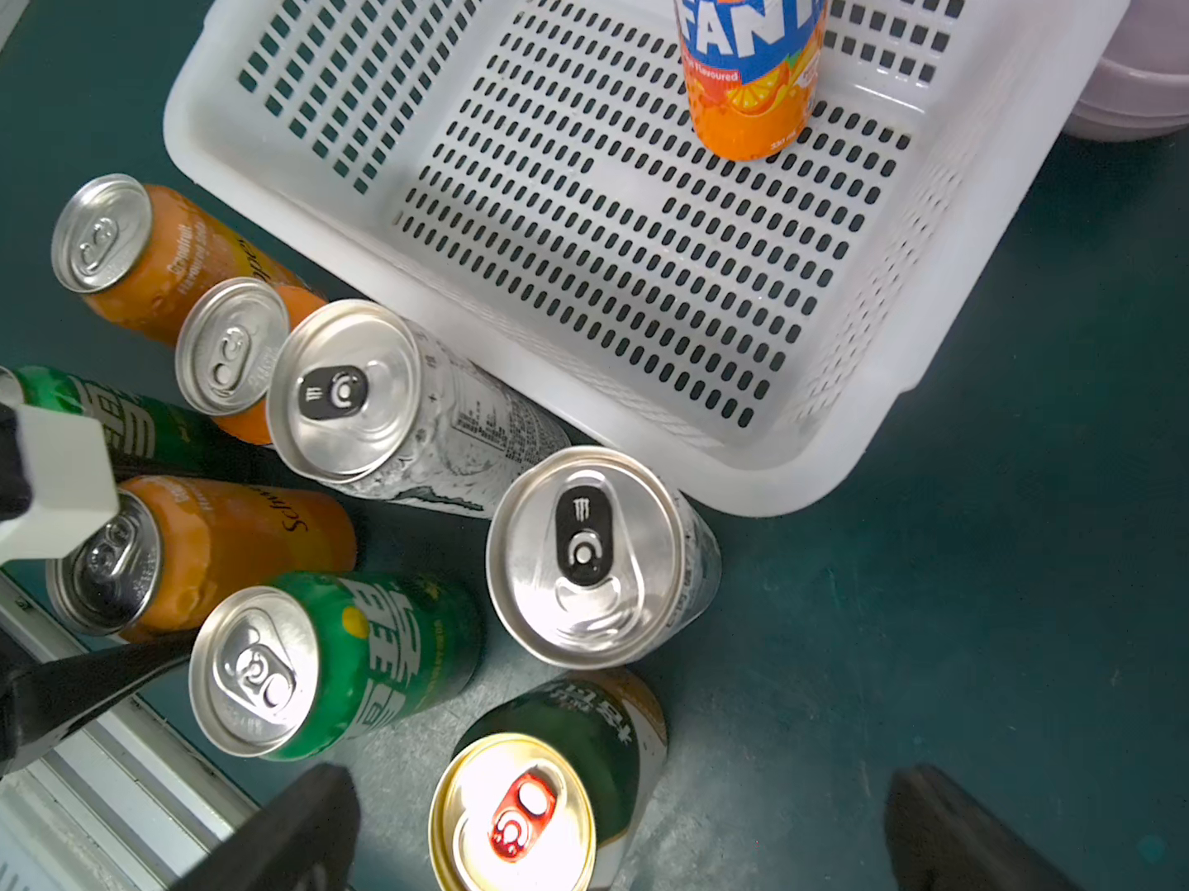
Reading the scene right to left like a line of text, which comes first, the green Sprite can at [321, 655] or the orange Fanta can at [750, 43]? the orange Fanta can
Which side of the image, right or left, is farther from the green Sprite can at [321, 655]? right
